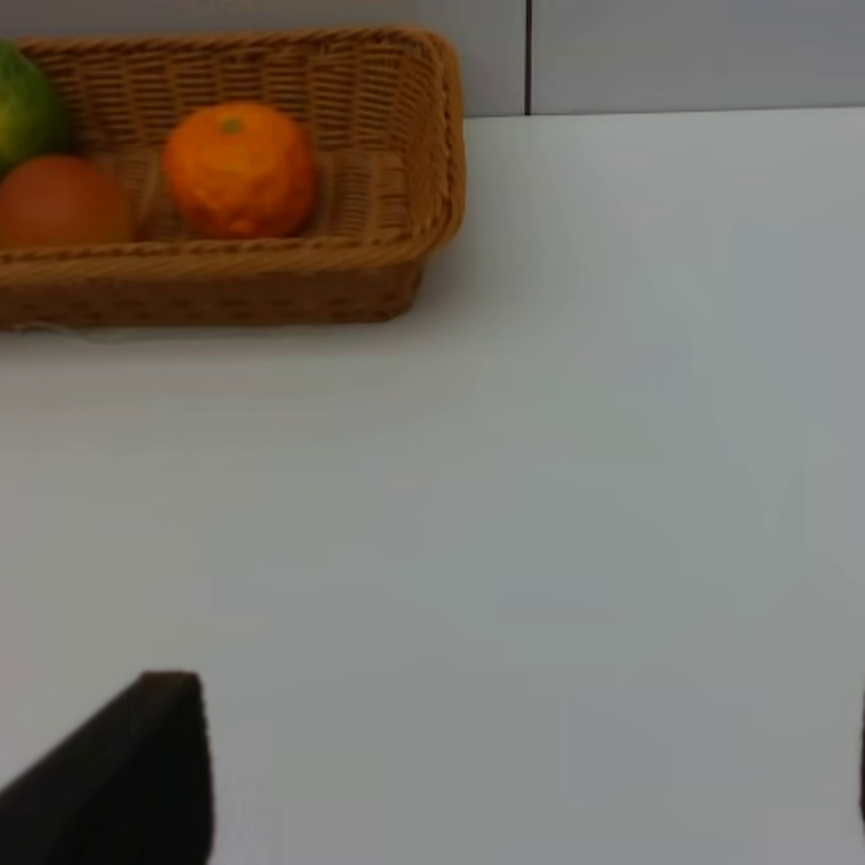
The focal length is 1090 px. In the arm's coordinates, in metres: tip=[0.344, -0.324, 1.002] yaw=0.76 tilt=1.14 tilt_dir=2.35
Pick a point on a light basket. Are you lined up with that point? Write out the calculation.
Light basket: at (193, 282)
Spot straight below the gripper: below the picture
Error right in the picture: about -0.140 m
Error up in the picture: about 0.336 m
Picture right, in the arm's axes = (cos(yaw), sin(yaw)) = (cos(0.76), sin(0.76)) = (0.725, 0.689)
Picture up, in the arm's axes = (-sin(yaw), cos(yaw)) = (-0.689, 0.725)
Move = error right * picture right + error up * picture up = -0.140 * (0.725, 0.689) + 0.336 * (-0.689, 0.725) = (-0.333, 0.147) m
New position = tip + move = (0.344, -0.324) + (-0.333, 0.147) = (0.011, -0.177) m
Length of the move = sqrt((-0.333)^2 + 0.147^2) = 0.364 m
Lined up (within 0.02 m)? 0.364 >= 0.02, so no
